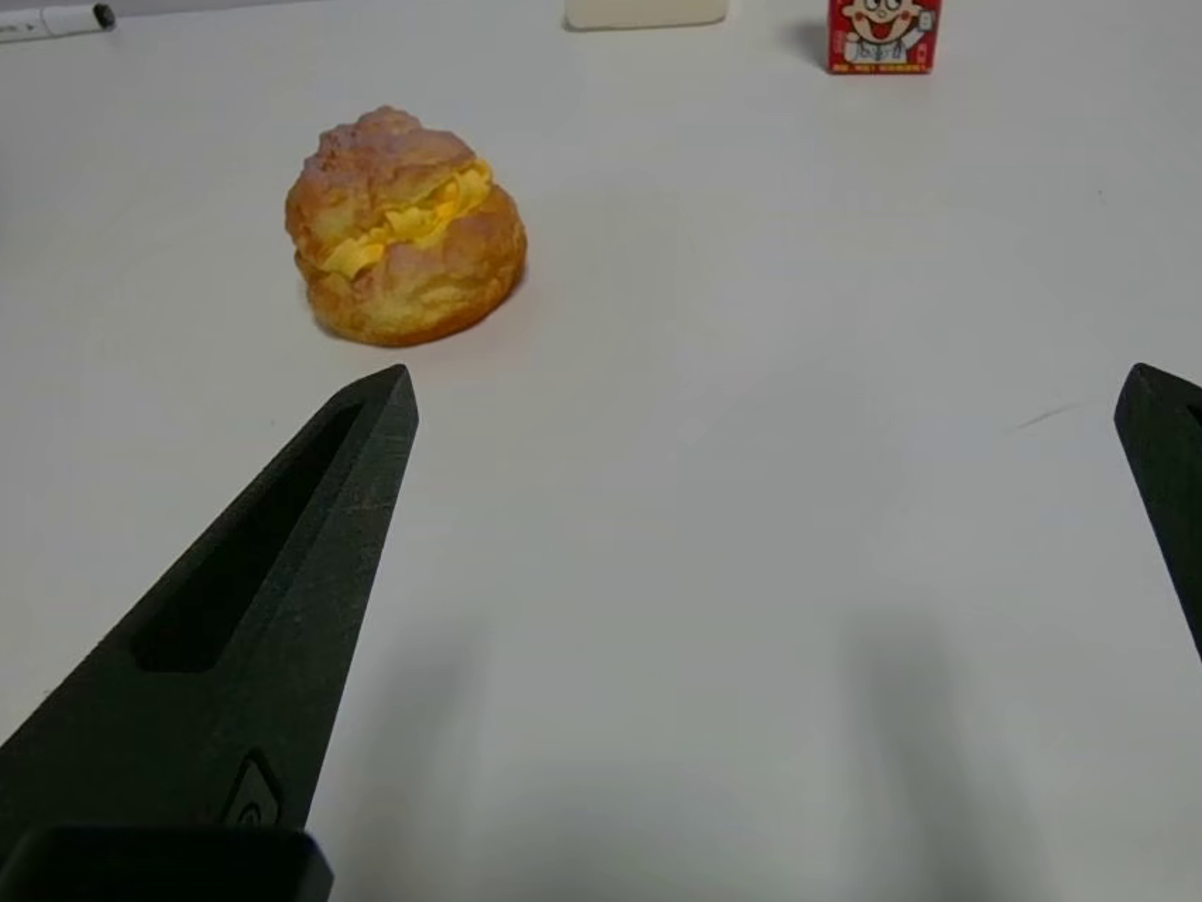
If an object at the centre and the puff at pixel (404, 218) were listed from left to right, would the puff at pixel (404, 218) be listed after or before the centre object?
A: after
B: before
B
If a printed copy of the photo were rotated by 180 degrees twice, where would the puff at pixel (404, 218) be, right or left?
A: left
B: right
A
